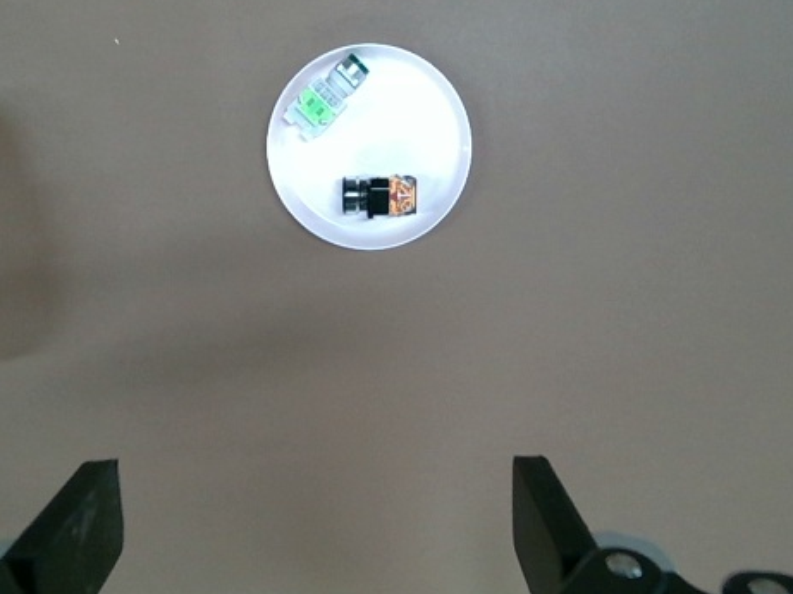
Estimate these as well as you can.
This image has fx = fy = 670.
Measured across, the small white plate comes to 18.4 centimeters.
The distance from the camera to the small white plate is 61.2 centimeters.
